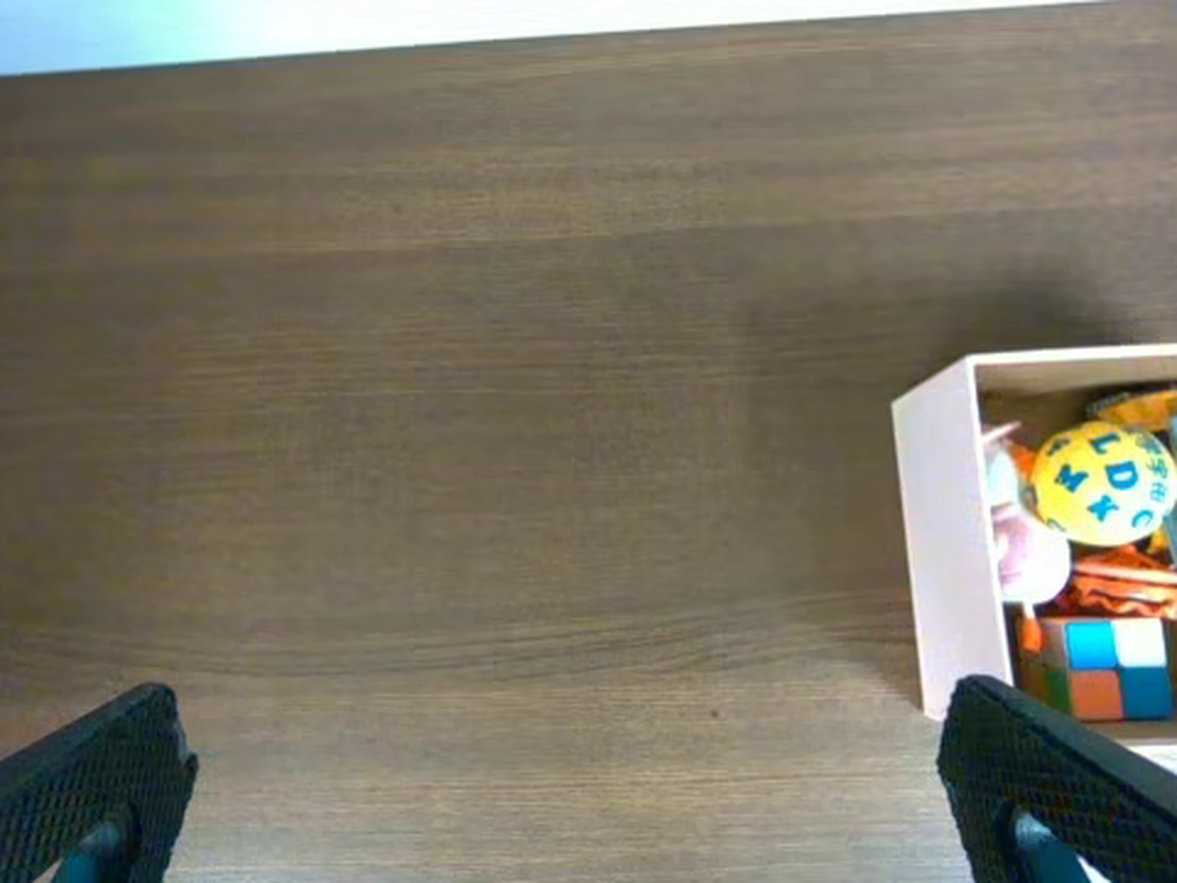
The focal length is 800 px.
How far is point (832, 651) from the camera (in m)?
0.47
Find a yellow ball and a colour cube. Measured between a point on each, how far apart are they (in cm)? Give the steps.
Yellow ball: at (1102, 479), depth ≈ 39.7 cm
Colour cube: at (1097, 675), depth ≈ 40.6 cm
Offset in the image plane ≈ 10.2 cm
Depth offset = 40.6 - 39.7 = 0.9 cm
Total distance = sqrt(offset in the image plane^2 + depth offset^2) = sqrt(10.2^2 + 0.9^2) = 10.2 cm
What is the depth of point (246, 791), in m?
0.46
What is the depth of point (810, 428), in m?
0.49
